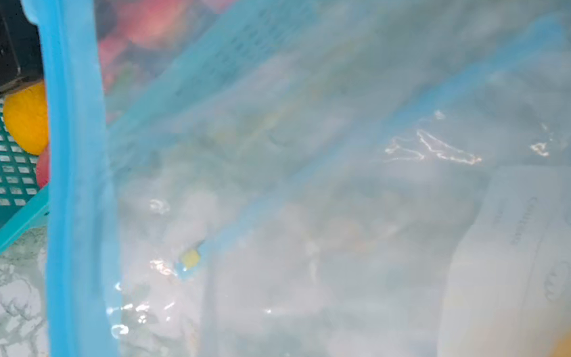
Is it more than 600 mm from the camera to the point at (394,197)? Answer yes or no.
no
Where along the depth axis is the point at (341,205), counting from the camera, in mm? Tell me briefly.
The point at (341,205) appears at a camera distance of 304 mm.
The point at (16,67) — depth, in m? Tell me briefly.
The z-distance from the camera to the point at (16,67) is 0.242 m.
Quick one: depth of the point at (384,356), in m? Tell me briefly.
The point at (384,356) has a depth from the camera of 0.280 m.
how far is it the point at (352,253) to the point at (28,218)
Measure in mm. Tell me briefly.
Going straight from the point at (352,253) to the point at (28,218) covers 203 mm.
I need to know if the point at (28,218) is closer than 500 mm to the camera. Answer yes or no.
yes
